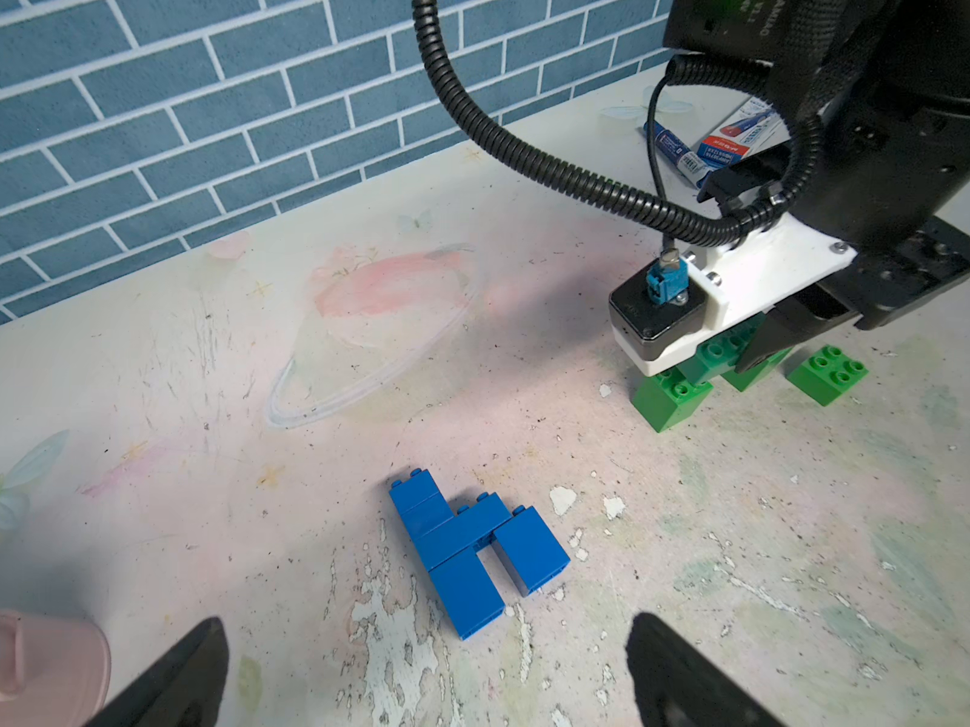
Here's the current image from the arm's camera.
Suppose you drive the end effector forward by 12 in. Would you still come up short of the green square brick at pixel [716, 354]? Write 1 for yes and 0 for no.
0
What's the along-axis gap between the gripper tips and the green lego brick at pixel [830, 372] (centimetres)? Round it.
22 cm
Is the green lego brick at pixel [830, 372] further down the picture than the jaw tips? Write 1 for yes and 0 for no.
0
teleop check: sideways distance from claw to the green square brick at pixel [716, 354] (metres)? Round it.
0.18 m right
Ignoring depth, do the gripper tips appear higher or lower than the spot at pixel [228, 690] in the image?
higher
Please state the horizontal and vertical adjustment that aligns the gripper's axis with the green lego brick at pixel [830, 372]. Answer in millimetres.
302 mm right and 39 mm down
